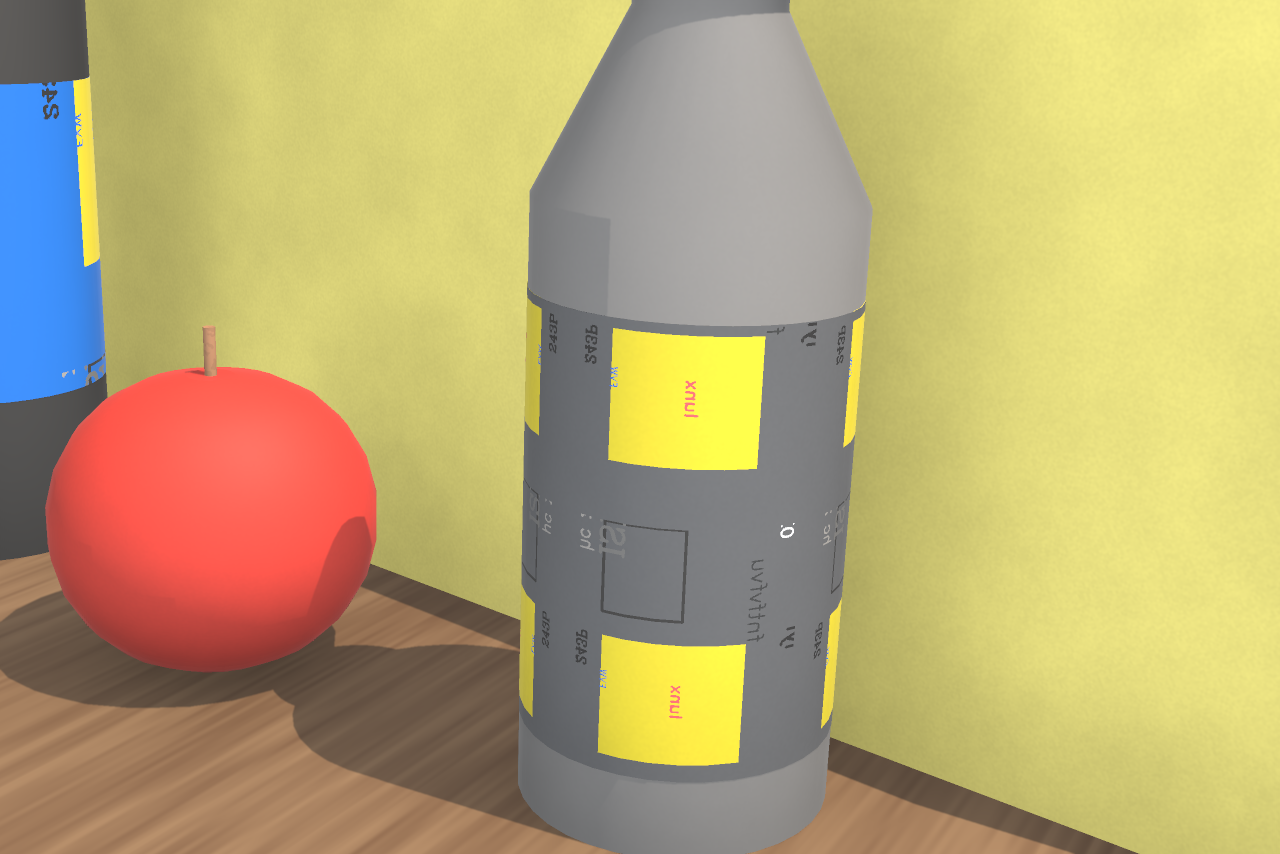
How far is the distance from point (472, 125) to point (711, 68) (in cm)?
11.2

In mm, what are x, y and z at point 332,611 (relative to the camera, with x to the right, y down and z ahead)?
(-64, 38, 329)

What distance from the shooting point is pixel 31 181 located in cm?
37.4

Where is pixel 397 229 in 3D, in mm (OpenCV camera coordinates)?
(-56, -46, 369)

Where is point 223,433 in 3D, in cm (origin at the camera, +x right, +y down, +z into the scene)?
(-8.1, 0.1, 31.1)

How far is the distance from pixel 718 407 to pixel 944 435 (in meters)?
0.058

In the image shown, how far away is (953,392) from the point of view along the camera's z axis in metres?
0.287

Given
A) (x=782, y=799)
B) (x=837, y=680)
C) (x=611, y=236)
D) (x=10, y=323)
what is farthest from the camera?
(x=10, y=323)

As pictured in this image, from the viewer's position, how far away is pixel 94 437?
31.5 centimetres

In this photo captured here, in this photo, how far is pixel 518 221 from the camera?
13.58 inches

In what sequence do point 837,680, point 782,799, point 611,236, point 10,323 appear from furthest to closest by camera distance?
point 10,323 > point 837,680 > point 782,799 > point 611,236

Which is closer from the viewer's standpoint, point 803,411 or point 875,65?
point 803,411

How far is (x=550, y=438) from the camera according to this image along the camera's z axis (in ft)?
0.868

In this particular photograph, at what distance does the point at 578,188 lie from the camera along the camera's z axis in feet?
0.825

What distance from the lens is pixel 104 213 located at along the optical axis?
0.442 metres

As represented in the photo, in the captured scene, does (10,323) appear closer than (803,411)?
No

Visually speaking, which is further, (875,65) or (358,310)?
(358,310)

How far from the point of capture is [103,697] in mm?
323

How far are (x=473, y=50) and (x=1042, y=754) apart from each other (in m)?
0.186

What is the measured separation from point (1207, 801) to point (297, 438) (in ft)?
0.599

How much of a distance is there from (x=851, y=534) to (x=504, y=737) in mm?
79

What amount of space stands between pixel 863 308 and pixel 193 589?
0.139 m

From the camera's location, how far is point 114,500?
0.306 meters
